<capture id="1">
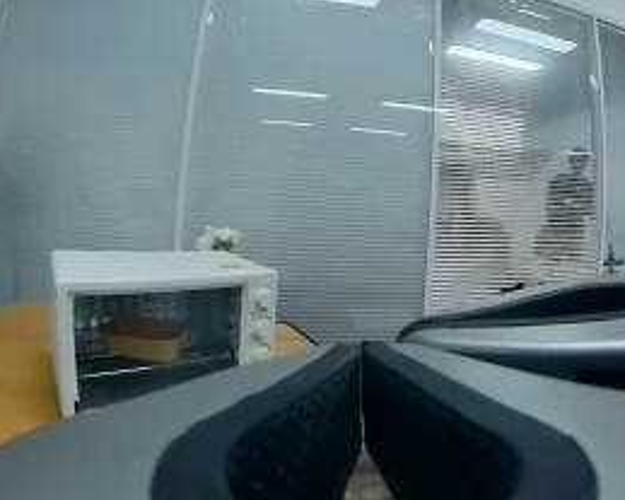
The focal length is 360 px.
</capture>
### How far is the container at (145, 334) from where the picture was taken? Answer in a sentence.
In this image, the depth of the container at (145, 334) is roughly 0.73 m.

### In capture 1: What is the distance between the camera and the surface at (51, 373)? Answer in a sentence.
The depth of the surface at (51, 373) is 0.75 m.

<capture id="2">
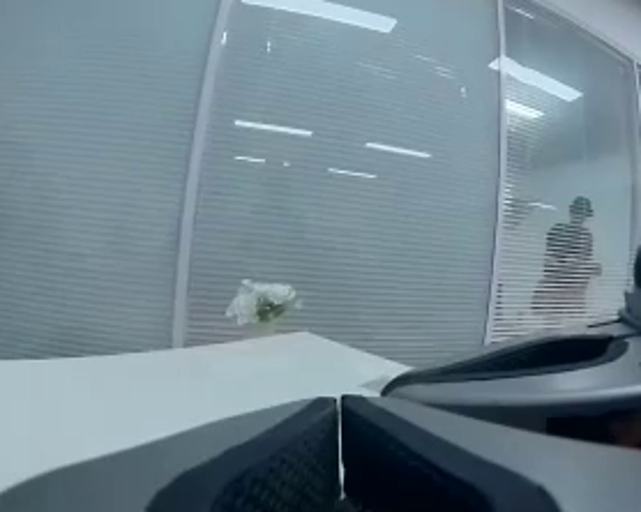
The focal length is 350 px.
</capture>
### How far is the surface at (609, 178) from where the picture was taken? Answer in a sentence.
Looking through the camera, the surface at (609, 178) is about 1.35 m away.

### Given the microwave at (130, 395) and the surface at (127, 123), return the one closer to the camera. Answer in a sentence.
For the microwave at (130, 395) versus the surface at (127, 123), closer to the camera is the microwave at (130, 395).

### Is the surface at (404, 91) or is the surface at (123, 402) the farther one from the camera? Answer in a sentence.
When the surface at (404, 91) and the surface at (123, 402) are compared by camera distance, the farther is the surface at (404, 91).

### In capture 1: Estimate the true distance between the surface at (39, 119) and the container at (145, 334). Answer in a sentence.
The actual distance between the surface at (39, 119) and the container at (145, 334) is close to 1.27 m.

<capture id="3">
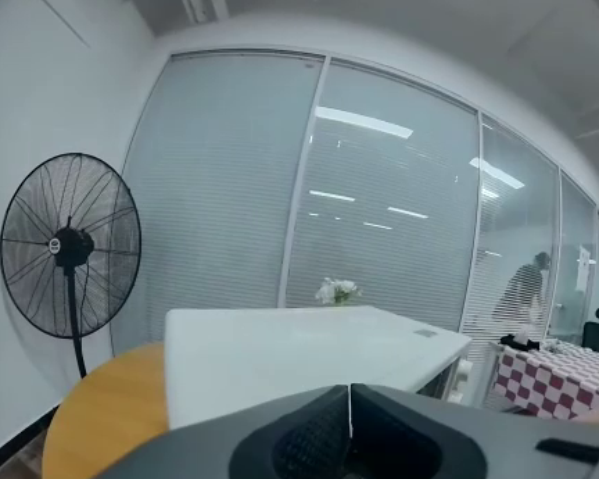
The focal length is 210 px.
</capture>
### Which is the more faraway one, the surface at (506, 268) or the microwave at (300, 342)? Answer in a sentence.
Of the two, the surface at (506, 268) and the microwave at (300, 342), the farther is the surface at (506, 268).

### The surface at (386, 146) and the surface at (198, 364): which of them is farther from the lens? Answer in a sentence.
Of the surface at (386, 146) and the surface at (198, 364), the more remote from the camera is the surface at (386, 146).

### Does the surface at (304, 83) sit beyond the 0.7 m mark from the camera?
yep

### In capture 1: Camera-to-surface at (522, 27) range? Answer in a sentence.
The surface at (522, 27) lies at roughly 1.45 m from the camera.

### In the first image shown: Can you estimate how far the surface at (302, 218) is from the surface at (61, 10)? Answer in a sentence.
A string stretched from the surface at (61, 10) to the surface at (302, 218) would measure 1.47 m.

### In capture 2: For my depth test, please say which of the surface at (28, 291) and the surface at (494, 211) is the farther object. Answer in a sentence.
Looking at the surface at (28, 291) and the surface at (494, 211), the one further back is the surface at (494, 211).

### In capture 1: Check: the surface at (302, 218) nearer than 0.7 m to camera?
nope

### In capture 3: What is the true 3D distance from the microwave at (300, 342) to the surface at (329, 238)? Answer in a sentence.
Measured in 3D, the distance from the microwave at (300, 342) to the surface at (329, 238) is 0.83 m.

